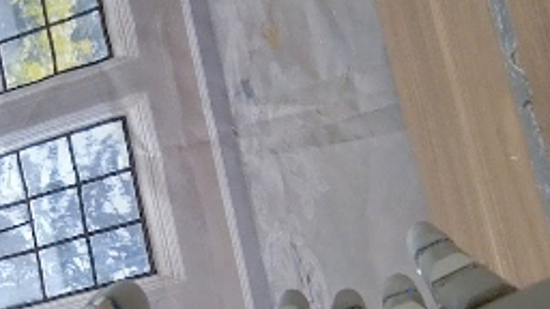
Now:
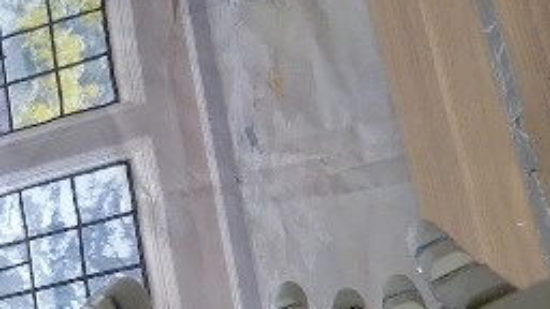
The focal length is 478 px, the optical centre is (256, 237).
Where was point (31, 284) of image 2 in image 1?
[33, 243]
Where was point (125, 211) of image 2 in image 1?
[123, 167]
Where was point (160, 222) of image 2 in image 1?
[158, 177]
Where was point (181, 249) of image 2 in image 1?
[182, 204]
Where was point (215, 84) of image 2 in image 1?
[210, 37]
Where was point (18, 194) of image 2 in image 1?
[15, 154]
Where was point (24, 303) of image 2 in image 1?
[28, 262]
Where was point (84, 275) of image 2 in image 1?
[86, 232]
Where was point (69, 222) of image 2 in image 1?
[68, 180]
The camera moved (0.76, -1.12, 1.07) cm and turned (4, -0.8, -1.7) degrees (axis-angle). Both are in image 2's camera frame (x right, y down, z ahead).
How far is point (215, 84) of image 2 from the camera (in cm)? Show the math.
Same point in image 1: (210, 37)
Lens distortion: small, but non-square pixels can throw off triangulation
Estimated depth ≈ 54.9 cm
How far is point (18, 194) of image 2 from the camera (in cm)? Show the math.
Same point in image 1: (15, 154)
Lens distortion: small, but non-square pixels can throw off triangulation
Estimated depth ≈ 57.0 cm
